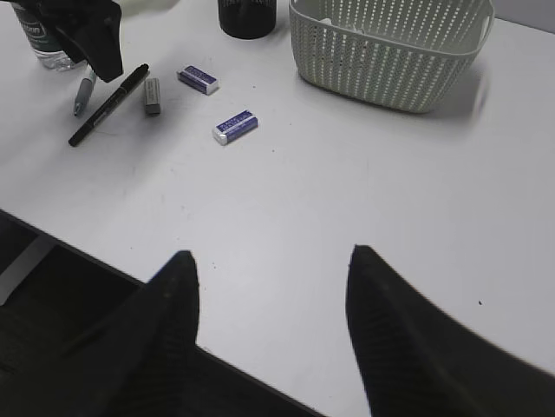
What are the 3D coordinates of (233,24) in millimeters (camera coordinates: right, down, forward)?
(-59, -217, 557)

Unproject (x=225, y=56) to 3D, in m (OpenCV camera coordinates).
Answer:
(-0.068, -0.173, 0.546)

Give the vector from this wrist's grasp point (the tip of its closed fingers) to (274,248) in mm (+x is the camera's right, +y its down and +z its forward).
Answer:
(-3, 26, 262)

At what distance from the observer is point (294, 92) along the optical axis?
0.51 meters

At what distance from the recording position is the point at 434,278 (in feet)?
1.21

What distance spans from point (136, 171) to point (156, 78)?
0.433 feet

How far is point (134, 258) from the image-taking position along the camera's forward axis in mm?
376

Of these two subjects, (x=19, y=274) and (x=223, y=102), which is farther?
(x=19, y=274)

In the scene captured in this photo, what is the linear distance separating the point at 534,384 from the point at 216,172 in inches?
15.29

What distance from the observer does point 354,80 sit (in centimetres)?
47.3

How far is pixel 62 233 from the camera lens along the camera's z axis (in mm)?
390

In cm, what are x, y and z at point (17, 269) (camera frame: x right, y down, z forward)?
(-67.8, 20.1, 111.5)

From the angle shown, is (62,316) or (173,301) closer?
(173,301)

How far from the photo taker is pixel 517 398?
5.8 cm

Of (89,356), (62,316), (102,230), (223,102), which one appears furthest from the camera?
(62,316)

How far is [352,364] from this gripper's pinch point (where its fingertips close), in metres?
0.24

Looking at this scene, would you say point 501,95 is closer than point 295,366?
No

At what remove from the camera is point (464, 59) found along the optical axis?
16.38 inches

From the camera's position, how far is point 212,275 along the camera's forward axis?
367mm

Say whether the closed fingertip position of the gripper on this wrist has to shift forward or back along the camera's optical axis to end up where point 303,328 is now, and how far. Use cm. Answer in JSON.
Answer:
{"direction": "forward", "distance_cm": 22.1}

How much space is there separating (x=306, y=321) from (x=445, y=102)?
31.4 centimetres

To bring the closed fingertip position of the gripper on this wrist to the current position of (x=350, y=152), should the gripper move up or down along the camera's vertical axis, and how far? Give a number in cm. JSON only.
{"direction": "up", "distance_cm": 6.8}

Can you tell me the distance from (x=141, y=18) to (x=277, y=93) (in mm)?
235

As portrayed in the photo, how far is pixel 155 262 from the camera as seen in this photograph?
374 mm

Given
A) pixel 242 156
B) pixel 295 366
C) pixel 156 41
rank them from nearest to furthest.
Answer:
pixel 295 366
pixel 242 156
pixel 156 41

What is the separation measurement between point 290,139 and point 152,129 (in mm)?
151

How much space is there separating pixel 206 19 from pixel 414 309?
0.58m
